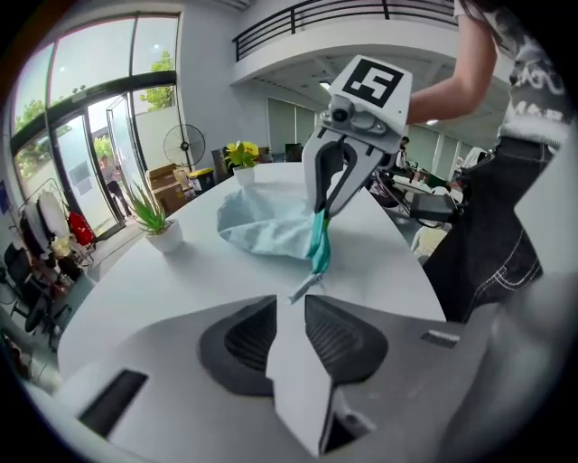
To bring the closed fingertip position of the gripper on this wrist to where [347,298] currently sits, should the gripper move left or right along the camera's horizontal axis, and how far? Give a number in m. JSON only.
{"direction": "right", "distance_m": 0.060}

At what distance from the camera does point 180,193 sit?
1.878 meters

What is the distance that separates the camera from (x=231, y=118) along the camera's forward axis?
240.0 cm

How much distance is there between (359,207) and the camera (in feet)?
1.064

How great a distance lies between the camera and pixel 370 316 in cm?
6.5

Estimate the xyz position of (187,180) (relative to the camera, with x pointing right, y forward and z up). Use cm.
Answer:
(-189.0, 208.9, 89.9)

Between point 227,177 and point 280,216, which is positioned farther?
point 227,177

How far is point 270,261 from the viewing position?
0.634 ft

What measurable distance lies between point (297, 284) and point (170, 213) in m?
2.640

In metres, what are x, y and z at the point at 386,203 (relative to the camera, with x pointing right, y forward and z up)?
(0.850, 1.041, 0.229)

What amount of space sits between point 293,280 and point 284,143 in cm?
485.3

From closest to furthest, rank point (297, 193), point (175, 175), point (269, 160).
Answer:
1. point (297, 193)
2. point (175, 175)
3. point (269, 160)

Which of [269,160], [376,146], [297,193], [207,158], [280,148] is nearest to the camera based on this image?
[376,146]

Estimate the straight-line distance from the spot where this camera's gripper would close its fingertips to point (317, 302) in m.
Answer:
0.019

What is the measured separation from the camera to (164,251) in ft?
0.649

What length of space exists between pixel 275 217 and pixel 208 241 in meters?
0.136

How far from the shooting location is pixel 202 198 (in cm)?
41.3

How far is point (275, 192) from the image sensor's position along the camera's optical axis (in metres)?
0.411

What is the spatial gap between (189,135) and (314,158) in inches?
121.51

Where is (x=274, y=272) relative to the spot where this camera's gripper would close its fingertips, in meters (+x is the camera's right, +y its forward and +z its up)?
(-0.029, 0.068, -0.006)

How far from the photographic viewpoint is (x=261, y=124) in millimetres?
3077

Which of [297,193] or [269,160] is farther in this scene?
[269,160]

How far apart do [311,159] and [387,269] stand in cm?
18.9

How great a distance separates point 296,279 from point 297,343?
0.246 ft

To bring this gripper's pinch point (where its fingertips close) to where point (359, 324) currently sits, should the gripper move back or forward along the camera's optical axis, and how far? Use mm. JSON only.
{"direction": "back", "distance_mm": 51}

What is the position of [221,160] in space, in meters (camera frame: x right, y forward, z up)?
(-1.297, 2.281, 1.309)
